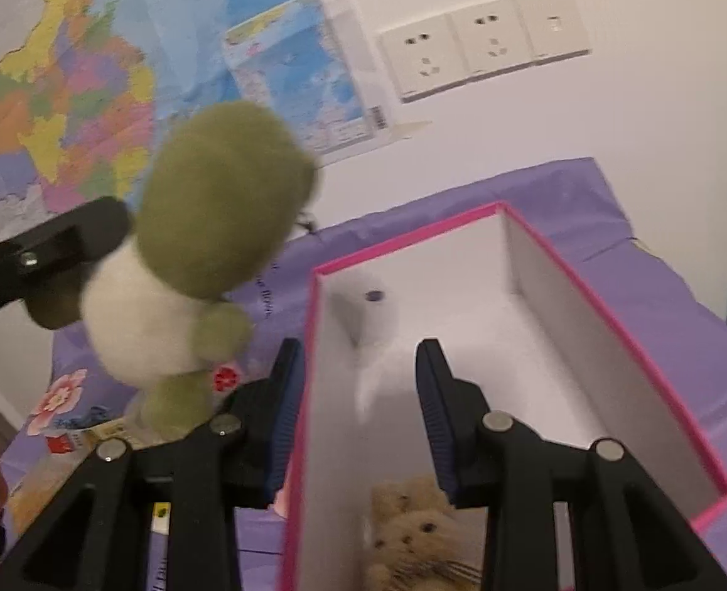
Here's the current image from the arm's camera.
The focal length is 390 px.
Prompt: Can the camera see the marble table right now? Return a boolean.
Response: False

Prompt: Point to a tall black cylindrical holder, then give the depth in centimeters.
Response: No tall black cylindrical holder visible

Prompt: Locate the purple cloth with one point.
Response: (562,187)

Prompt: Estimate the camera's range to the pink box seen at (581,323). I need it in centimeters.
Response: 21.1 cm

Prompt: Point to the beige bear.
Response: (411,551)

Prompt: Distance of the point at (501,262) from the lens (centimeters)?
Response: 33.8 cm

